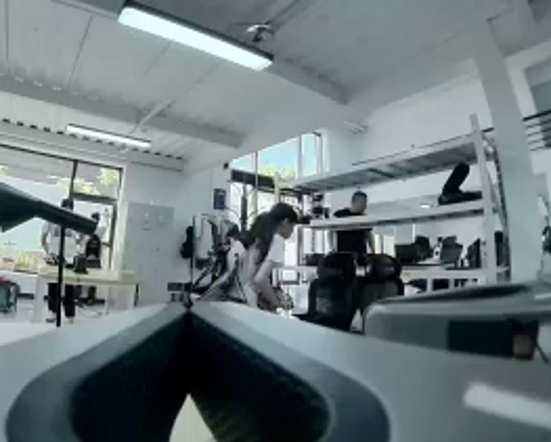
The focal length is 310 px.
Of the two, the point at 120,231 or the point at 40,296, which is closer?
the point at 40,296

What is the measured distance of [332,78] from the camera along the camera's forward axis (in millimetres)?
2790

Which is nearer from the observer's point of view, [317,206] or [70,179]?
[317,206]

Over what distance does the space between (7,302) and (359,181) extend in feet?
12.955

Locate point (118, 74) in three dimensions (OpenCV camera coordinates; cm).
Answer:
(-140.6, -133.2, 242.6)

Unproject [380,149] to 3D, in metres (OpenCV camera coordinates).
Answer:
(2.436, -1.539, 7.335)

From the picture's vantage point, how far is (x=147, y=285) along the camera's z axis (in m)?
4.674

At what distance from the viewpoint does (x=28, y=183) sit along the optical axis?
3724 mm

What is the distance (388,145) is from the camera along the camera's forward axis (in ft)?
23.583

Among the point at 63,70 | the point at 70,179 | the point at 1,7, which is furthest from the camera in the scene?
the point at 70,179

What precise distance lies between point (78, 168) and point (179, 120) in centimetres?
210.5

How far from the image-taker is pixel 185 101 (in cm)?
310.4

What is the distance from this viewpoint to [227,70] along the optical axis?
8.324ft

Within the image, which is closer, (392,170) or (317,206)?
(392,170)

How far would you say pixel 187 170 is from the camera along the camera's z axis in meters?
5.059

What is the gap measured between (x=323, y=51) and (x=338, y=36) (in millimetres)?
200

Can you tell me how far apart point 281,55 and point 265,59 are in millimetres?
570

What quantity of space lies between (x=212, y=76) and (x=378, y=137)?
5600 millimetres

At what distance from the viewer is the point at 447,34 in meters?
2.192

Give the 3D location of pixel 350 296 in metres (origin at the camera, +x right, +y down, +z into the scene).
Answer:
(0.416, 0.414, 1.837)

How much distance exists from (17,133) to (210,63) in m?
3.378

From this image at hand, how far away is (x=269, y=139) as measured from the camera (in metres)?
3.867

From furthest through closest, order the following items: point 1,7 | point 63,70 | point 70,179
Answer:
point 70,179 → point 63,70 → point 1,7
